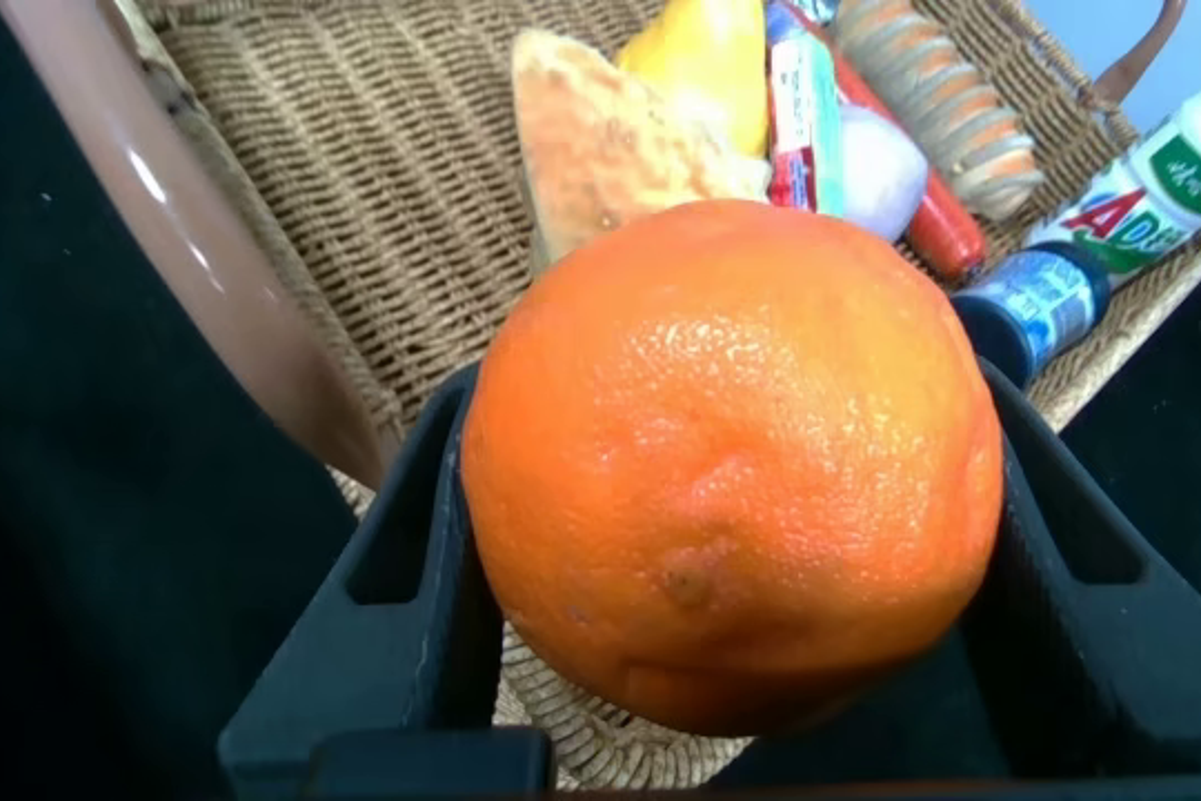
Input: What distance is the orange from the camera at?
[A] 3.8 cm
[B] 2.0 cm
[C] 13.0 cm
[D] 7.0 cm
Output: [D] 7.0 cm
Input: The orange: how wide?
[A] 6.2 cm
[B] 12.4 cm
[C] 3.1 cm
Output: [A] 6.2 cm
